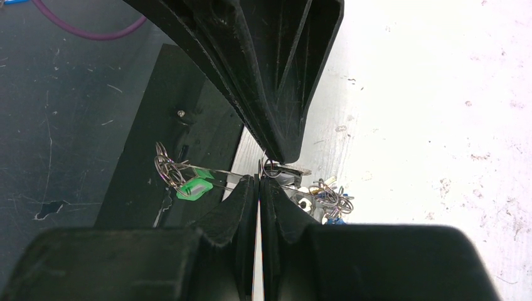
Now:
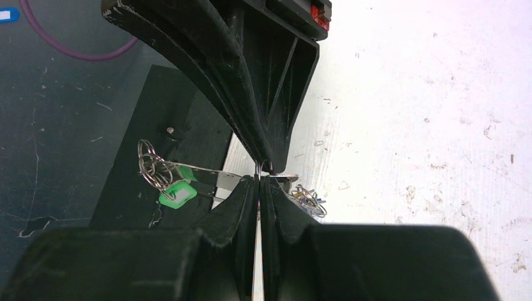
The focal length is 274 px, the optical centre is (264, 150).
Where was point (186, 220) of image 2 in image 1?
[197, 208]
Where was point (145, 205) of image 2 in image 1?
[155, 192]
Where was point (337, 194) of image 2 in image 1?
[360, 185]
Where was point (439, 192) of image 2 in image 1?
[480, 186]
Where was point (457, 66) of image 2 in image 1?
[510, 39]
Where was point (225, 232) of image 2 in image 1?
on the gripper
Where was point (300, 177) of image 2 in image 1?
[319, 165]
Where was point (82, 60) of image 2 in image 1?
[93, 40]
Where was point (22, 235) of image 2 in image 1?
[37, 218]
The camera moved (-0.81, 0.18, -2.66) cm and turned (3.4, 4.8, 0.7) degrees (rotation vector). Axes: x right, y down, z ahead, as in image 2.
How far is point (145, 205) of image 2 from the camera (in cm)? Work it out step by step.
In image 1: (155, 192)
Lens distortion: small
Corrected for the turn = (155, 192) rotated by (-3.4, -4.8, -0.7) degrees = (127, 212)
Disparity in x = 127 - 145 = -18 px
Pixels from centre = 127 - 264 = -137 px
Depth = (focal length × move right - pixels from centre × move ahead) / disparity = (274 × (-0.81) - (-137) × (-2.66)) / (-18) = (-221.94 - 364.42) / (-18) = -586.36 / (-18) = 32.6 cm
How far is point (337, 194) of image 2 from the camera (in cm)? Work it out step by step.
In image 1: (360, 185)
Lens distortion: small
Corrected for the turn = (360, 185) rotated by (-3.4, -4.8, -0.7) degrees = (336, 200)
Disparity in y = 200 - 194 = 6 px, too small to triangulate
Depth ≈ 32.4 cm
